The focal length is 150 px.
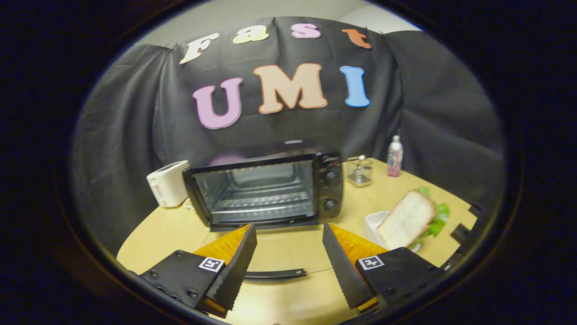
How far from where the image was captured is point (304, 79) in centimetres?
64.4

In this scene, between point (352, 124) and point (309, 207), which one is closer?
point (309, 207)

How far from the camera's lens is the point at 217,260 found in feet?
0.212

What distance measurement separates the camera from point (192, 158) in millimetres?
736

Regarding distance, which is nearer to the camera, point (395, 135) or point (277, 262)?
point (277, 262)

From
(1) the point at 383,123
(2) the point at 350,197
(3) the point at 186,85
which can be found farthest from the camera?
(1) the point at 383,123

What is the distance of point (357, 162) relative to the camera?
0.519m

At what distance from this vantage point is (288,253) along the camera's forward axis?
0.255 metres

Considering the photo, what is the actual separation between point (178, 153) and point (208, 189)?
0.639 metres

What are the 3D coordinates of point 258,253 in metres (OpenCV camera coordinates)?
(-0.070, 0.204, 0.259)

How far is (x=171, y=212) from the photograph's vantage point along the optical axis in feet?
1.338

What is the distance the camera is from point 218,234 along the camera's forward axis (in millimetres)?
317

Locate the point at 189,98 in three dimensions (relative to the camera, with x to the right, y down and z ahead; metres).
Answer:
(-0.593, -0.468, 0.603)

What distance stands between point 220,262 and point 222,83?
866 mm

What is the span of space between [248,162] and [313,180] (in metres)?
0.135

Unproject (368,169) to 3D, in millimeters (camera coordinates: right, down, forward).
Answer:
(304, 2, 524)

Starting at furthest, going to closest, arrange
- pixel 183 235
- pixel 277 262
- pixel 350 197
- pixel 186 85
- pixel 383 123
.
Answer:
pixel 383 123
pixel 186 85
pixel 350 197
pixel 183 235
pixel 277 262

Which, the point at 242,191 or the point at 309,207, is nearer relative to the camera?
the point at 309,207

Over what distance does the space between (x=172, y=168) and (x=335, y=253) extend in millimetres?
624

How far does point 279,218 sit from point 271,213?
0.029 meters

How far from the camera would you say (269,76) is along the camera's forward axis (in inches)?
24.44

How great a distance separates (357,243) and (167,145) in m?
1.054

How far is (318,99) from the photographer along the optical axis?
696 millimetres
